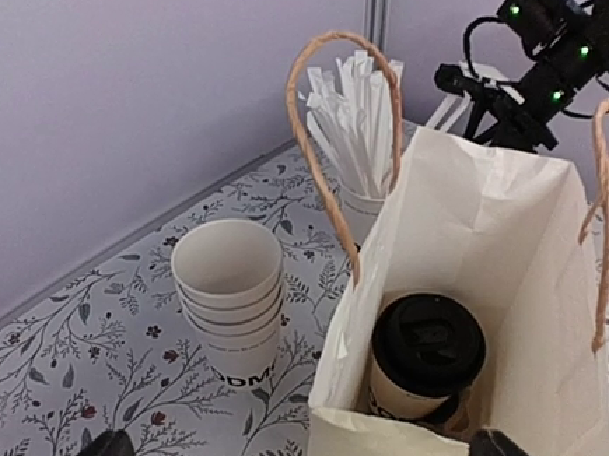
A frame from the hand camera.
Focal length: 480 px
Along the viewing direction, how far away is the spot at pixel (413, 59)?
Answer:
85.3 centimetres
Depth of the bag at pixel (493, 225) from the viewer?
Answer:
32.0 centimetres
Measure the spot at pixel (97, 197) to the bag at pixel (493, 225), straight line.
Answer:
46.9 centimetres
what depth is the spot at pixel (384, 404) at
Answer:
36.9 centimetres
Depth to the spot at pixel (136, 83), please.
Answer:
53.9 centimetres
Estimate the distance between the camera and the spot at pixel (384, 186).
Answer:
55.4 centimetres
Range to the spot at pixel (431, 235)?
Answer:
34.5 centimetres
